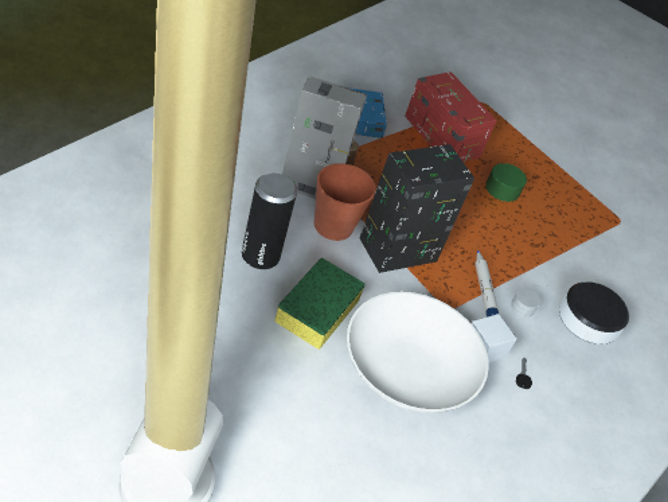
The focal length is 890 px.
From the viewpoint of this photo, the box at (449, 115) is 4 ft away.
From the lens, the marker at (485, 285) is about 4 ft away.
From the lens, the bowl at (417, 351) is about 4 ft away.
